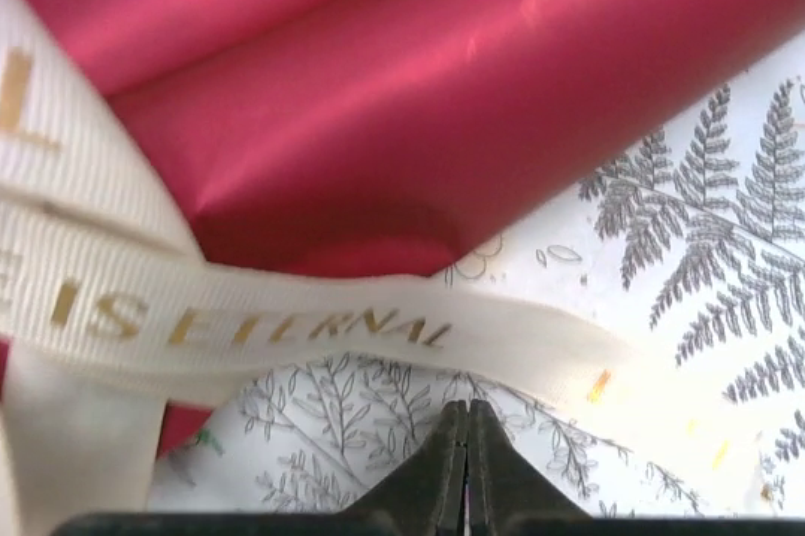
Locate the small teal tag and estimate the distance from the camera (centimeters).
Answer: No small teal tag in view, so I can't say.
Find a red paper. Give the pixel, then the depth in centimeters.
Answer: (444,109), 9 cm
